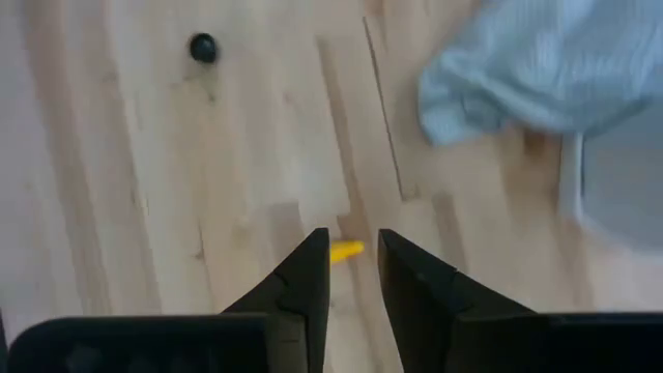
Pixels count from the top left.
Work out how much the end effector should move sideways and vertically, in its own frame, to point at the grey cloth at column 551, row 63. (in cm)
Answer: right: 16.1; up: 5.3
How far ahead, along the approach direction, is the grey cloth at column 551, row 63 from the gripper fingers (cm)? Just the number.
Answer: 18.0
